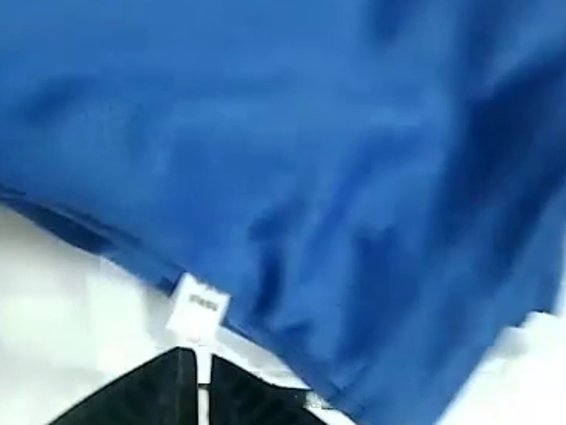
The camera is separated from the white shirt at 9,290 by 21 cm.
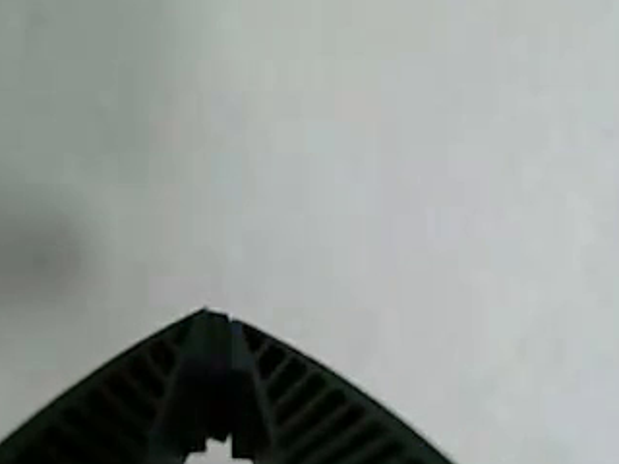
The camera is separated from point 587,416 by 17 cm.
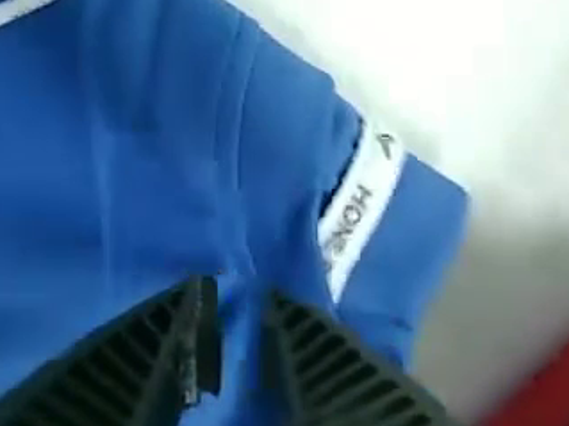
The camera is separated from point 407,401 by 10 cm.
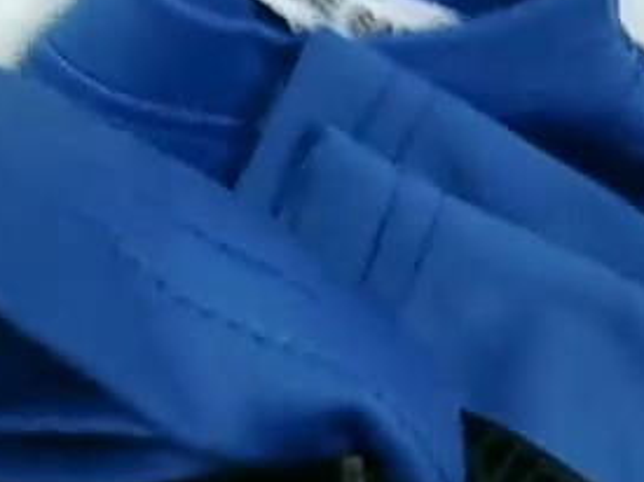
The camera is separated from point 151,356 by 11 cm.
